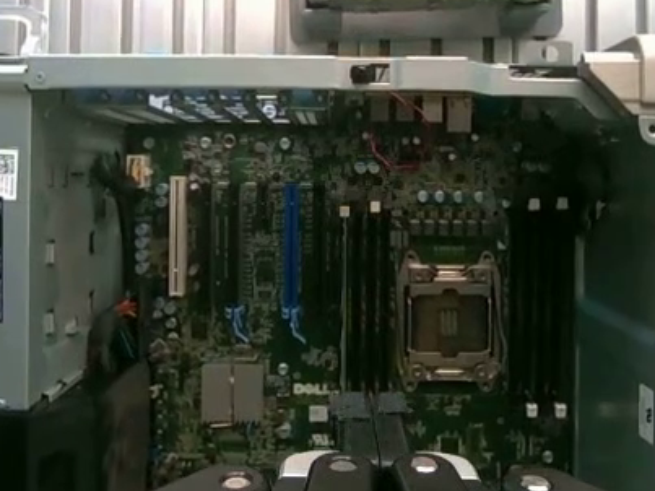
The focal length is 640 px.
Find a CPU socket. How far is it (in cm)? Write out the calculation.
Pixel: (447, 304)
Edges: (450, 265), (450, 381)
Span in the image = 381 - 265 = 116 px
Real span ≈ 8.4 cm
Distance = focal length × real span / span in the image = 640 × 8.4 / 116 = 46.3 cm
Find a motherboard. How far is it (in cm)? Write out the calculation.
Pixel: (332, 244)
Edges: (136, 290), (575, 281)
Span in the image = √((575 - 136)² + (290 - 281)²) = 439 px
Real span ≈ 32.0 cm
Distance = focal length × real span / span in the image = 640 × 32.0 / 439 = 46.7 cm
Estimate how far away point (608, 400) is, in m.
0.413
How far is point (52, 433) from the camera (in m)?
0.333
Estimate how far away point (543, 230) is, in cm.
47.1
